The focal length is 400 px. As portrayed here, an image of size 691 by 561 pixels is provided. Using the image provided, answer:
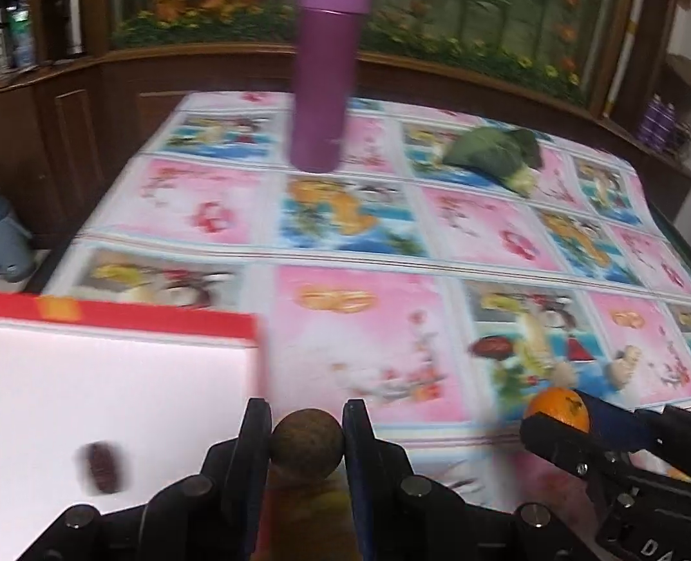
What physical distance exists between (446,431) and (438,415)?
0.01 m

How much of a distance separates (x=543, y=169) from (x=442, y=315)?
380 millimetres

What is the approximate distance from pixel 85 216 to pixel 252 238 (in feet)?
0.52

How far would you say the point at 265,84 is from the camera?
3.708 feet

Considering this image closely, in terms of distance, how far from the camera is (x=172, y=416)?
18.2 centimetres

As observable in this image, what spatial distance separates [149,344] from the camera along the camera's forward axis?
0.685ft

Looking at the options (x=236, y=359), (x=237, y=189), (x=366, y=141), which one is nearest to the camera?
(x=236, y=359)

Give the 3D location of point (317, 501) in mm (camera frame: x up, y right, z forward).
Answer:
(-107, -12, 171)

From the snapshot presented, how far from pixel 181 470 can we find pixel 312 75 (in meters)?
0.34

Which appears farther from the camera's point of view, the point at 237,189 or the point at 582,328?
the point at 237,189

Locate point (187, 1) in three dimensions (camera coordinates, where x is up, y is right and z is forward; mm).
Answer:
(902, -470, 960)

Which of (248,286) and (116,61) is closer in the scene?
(248,286)

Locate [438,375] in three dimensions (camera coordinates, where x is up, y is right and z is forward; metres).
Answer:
(-0.059, 0.059, 0.240)

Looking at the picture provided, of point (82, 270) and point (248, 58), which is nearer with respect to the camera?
point (82, 270)

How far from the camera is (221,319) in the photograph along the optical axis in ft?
0.68

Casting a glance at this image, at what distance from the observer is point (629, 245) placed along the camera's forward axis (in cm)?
43.7

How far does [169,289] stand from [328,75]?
24.4cm

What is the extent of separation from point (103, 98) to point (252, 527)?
4.810ft

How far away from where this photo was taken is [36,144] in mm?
995

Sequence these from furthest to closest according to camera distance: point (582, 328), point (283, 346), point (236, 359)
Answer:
point (582, 328) → point (283, 346) → point (236, 359)

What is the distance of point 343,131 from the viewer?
39.5 cm

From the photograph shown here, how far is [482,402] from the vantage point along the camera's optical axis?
22.9 cm

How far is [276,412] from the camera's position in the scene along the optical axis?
205mm
